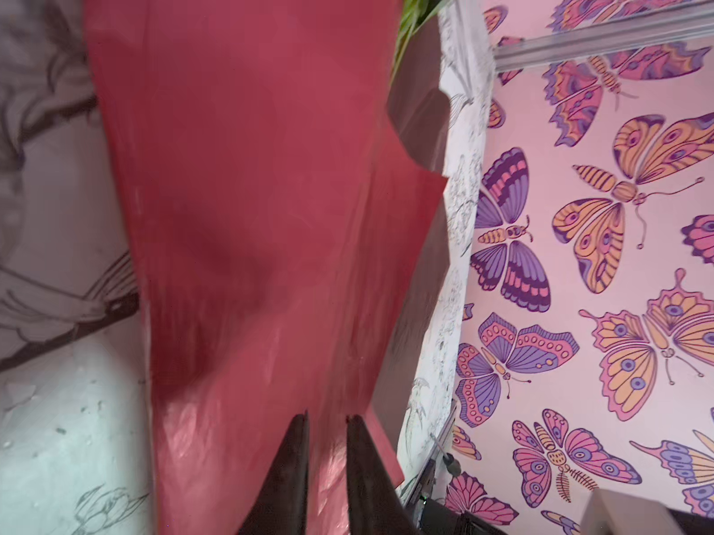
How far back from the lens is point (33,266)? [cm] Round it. around 7 centimetres
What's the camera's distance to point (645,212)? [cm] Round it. around 59 centimetres
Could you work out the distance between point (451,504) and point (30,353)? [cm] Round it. around 95 centimetres
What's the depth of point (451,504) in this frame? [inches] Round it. around 31 inches
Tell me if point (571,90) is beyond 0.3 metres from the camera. yes
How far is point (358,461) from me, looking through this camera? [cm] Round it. around 8 centimetres
